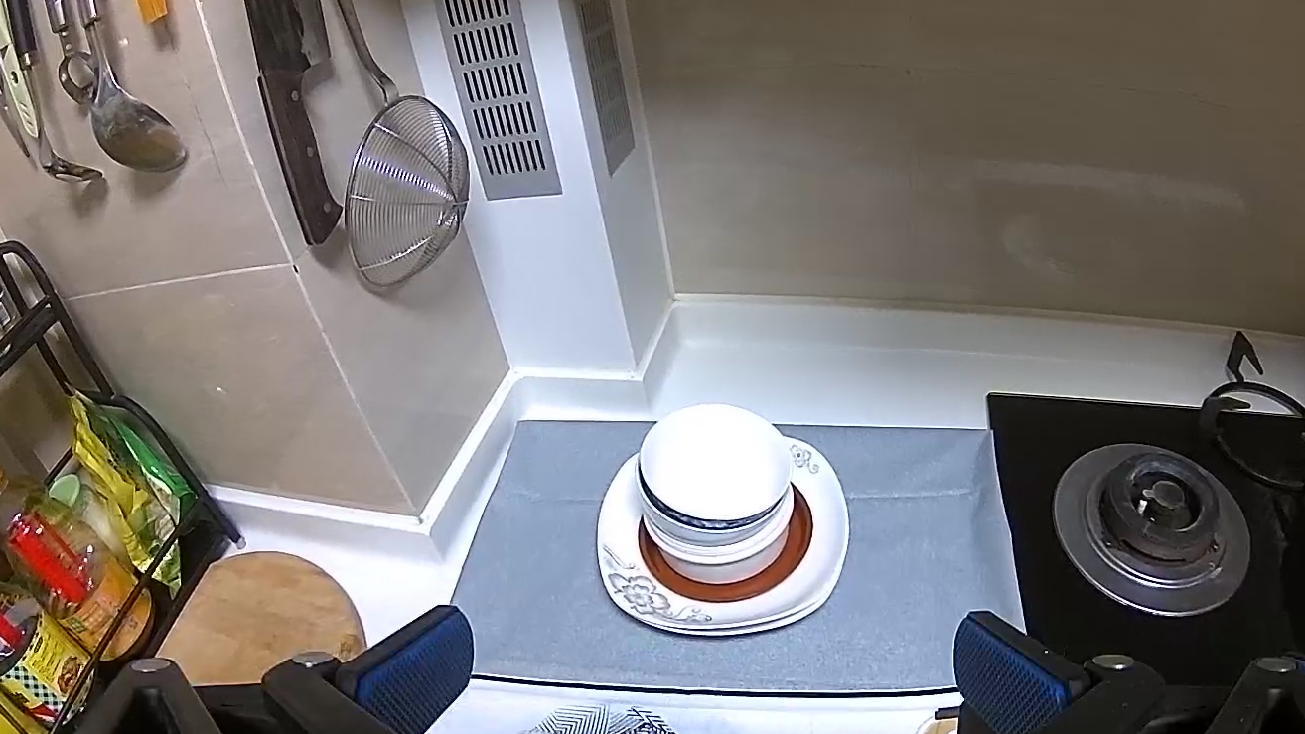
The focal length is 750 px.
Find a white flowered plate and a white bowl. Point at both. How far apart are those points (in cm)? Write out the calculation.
White flowered plate: at (636, 593), depth: about 59.8 cm
White bowl: at (713, 463), depth: about 57.5 cm
Difference in the image plane: about 12.4 cm
Depth difference = 59.8 - 57.5 = 2.3 cm
Straight-line distance = sqrt(difference in the image plane^2 + depth difference^2) = sqrt(12.4^2 + 2.3^2) = 12.6 cm
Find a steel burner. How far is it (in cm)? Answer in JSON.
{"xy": [1144, 521], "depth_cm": 56.6}
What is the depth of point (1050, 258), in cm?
73.0
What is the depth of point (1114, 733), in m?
0.07
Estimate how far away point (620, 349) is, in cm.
75.5
